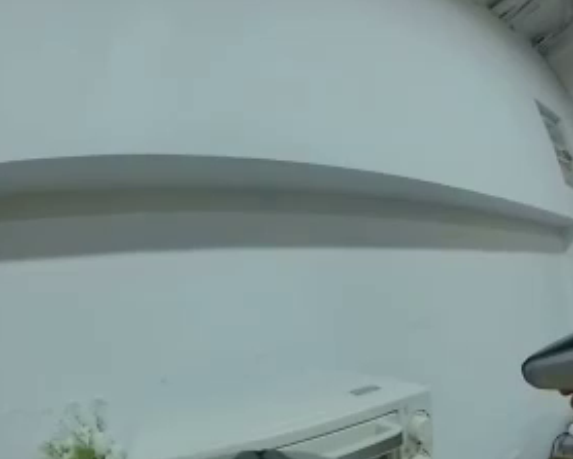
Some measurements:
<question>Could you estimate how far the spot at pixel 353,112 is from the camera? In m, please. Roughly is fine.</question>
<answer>0.84 m</answer>
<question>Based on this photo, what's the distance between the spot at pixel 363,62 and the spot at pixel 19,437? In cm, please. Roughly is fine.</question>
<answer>134 cm</answer>
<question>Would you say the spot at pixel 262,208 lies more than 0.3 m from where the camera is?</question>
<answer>yes</answer>
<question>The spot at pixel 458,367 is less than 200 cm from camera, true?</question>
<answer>yes</answer>
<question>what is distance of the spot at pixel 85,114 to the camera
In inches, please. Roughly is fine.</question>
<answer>22 in</answer>
